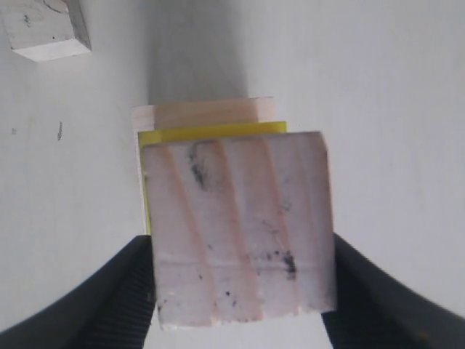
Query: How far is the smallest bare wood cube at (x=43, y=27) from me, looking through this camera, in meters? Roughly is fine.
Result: approximately 0.24 meters
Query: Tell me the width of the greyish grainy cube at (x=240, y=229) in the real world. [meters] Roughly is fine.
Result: approximately 0.05 meters
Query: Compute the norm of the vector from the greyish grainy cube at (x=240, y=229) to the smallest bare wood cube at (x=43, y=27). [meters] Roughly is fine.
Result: approximately 0.22 meters
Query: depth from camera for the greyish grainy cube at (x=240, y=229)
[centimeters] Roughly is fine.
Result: approximately 10 centimeters
